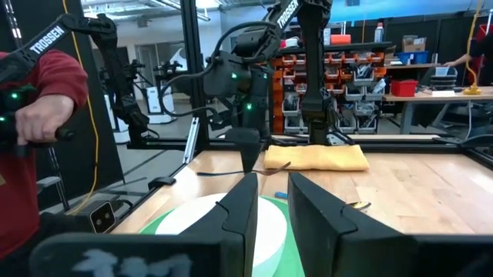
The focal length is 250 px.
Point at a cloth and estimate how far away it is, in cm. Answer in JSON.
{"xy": [341, 158], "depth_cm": 61.1}
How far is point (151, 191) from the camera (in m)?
0.548
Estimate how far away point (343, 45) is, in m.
2.070
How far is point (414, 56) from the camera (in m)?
3.605
